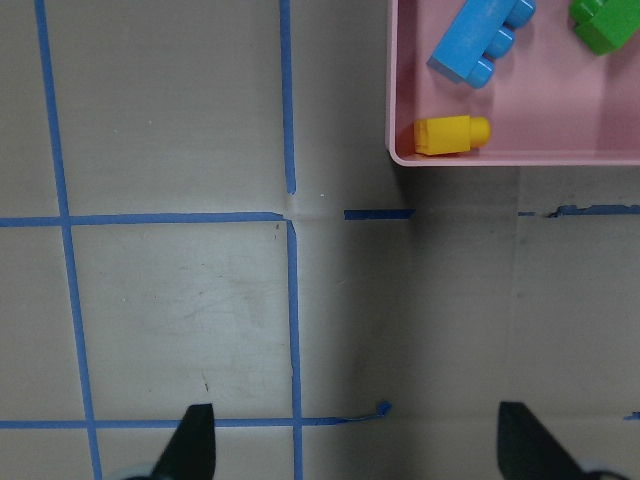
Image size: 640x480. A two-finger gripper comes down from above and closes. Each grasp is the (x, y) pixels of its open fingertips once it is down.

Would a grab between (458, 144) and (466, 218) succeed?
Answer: No

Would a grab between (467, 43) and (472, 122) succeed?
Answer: No

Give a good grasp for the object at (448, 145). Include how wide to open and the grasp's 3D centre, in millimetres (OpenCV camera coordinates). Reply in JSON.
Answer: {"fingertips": [[448, 106], [449, 163]], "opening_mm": 53, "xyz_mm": [118, -99, 438]}

